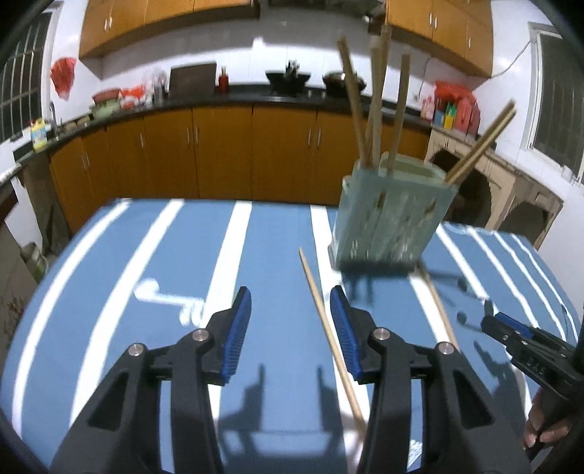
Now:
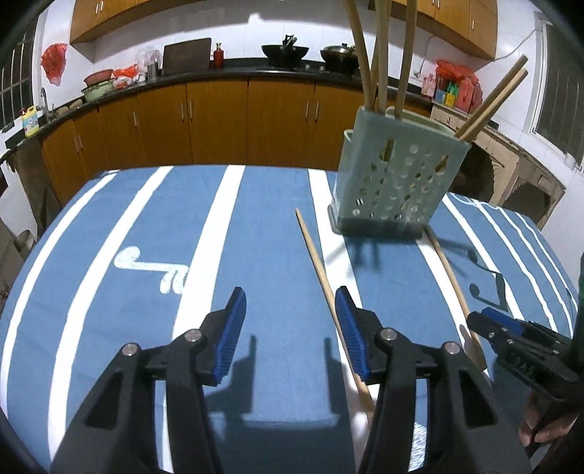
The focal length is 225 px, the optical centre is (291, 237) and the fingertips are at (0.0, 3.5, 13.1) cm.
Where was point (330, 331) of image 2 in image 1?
[327, 361]
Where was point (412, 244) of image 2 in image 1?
[404, 279]
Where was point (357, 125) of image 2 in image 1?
[353, 179]
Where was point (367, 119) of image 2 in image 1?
[361, 176]
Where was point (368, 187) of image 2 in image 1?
[363, 232]
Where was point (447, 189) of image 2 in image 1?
[438, 224]
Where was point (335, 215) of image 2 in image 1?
[334, 255]
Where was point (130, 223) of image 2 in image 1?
[148, 256]
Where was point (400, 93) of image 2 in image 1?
[395, 139]
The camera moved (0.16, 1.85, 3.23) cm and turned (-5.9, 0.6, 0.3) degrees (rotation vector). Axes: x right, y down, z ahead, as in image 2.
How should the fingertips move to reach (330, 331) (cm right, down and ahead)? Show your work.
Match in image 1: (327, 361)
Lens distortion: too large to triangulate
Depth by eye: about 16.9 cm
Right of the camera: about 3.2 cm
Down from the camera: about 7.6 cm
Offset = (right, down, depth) - fingertips = (3.2, 7.6, 16.9) - (0.0, 3.5, 13.1) = (3.2, 4.1, 3.8) cm
Between the fingers? no
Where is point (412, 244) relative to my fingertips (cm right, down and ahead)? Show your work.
Match in image 1: (404, 279)
Lens distortion: noticeable, but triangulation still works here
Corrected for the turn = (404, 279) rotated by (5.9, -0.6, -0.3) degrees = (400, 255)
Parallax in x = 400 - 412 = -12 px
Pixels from centre = 400 - 291 = 109 px
Depth = (focal length * move right - pixels from centre * move ahead) / parallax = (225 * 0.16 - 109 * 3.23) / (-12) = (36 - 352.07) / (-12) = -316.07 / (-12) = 26.3 cm
Right of the camera: about 15.9 cm
Down from the camera: about 0.9 cm
Offset = (right, down, depth) - fingertips = (15.9, 0.9, 26.3) - (0.0, 3.5, 13.1) = (15.9, -2.6, 13.2) cm
Between the fingers? no
